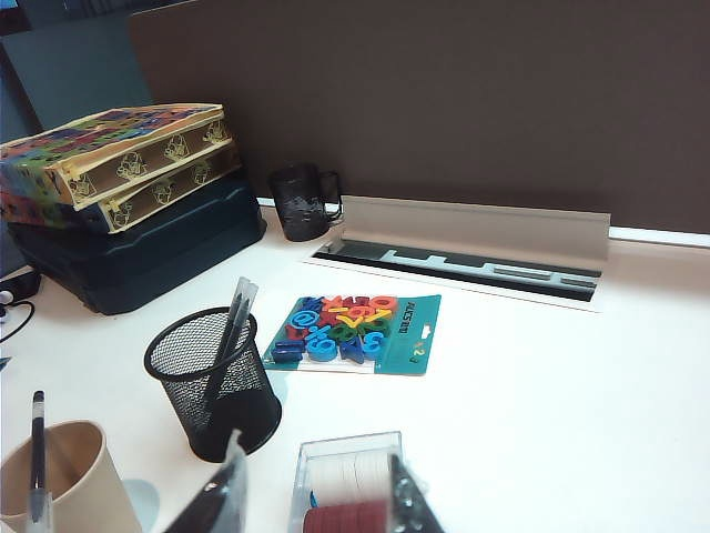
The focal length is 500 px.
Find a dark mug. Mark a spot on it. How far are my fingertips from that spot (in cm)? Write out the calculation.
Where the fingertips would meet: at (314, 461), depth ≈ 9.6 cm
Dark mug: at (302, 200), depth ≈ 74.8 cm
Ahead = object depth − fingertip depth = 74.8 − 9.6 = 65.2 cm
Right of the fingertips ≈ -7.9 cm
Down from the fingertips ≈ -13.3 cm
Total distance = √(ahead² + right² + down²) = √(65.2² + (-7.9)² + (-13.3)²) = 67.0 cm
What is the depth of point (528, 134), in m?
0.592
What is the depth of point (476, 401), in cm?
43.0
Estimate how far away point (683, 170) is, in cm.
52.6
